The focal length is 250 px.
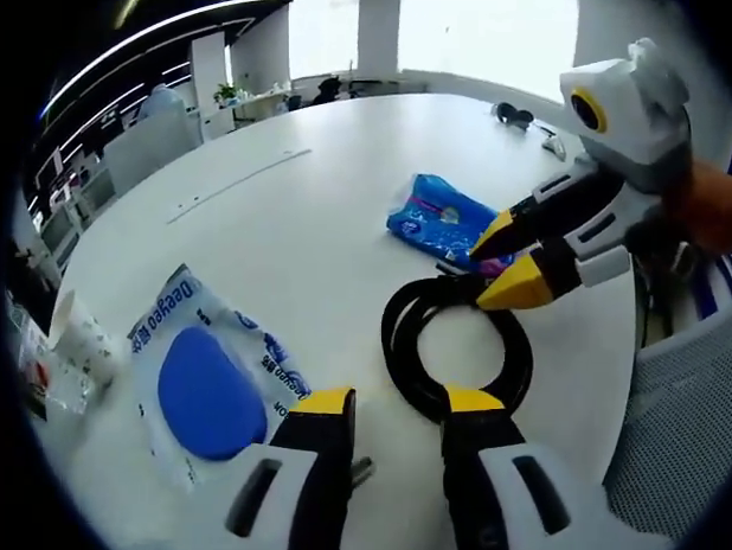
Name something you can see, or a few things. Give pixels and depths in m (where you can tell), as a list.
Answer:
- black coiled cable (403, 336)
- paper cup (83, 338)
- white round table (293, 229): 0.257 m
- grey mesh chair (685, 407)
- blue tissue pack (434, 218): 0.234 m

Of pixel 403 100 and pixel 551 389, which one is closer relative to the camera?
pixel 551 389

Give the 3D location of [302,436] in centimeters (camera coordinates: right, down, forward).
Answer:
(-2.2, 5.3, 6.9)

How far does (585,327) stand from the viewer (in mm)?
154

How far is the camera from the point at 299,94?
2153mm

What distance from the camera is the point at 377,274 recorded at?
207 millimetres

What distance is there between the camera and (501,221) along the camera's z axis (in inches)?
6.33

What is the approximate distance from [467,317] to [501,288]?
0.167 feet

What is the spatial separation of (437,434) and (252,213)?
0.988 ft

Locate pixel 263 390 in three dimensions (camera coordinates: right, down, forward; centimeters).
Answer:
(-6.7, 7.2, 13.8)

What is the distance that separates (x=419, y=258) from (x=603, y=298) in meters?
0.207

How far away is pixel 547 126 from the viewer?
92.3 cm

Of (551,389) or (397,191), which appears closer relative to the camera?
(551,389)

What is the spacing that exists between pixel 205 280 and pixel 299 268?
10.3cm

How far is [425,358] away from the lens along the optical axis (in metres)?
0.154

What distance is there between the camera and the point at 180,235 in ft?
0.908

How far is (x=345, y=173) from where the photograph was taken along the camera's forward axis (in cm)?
34.7

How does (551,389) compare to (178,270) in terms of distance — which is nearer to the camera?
(551,389)
